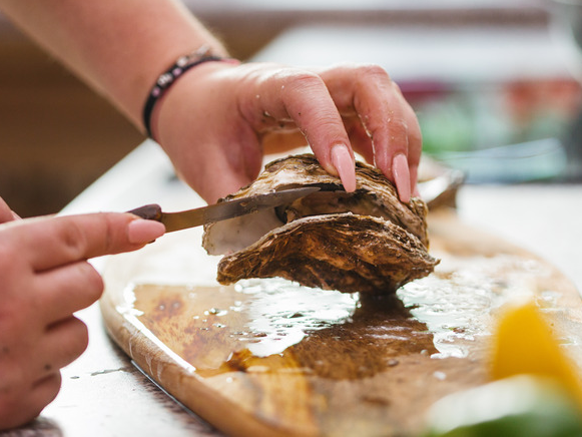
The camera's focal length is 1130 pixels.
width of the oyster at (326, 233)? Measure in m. Roughly 0.061 m.
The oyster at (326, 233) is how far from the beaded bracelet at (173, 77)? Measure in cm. 15.1 cm
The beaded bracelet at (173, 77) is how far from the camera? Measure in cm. I'd estimate 61.8 cm.
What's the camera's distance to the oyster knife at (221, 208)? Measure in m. I'd estimate 0.509 m.
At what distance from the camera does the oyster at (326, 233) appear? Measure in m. It's about 0.515 m away.
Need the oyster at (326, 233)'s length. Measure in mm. close to 104 mm
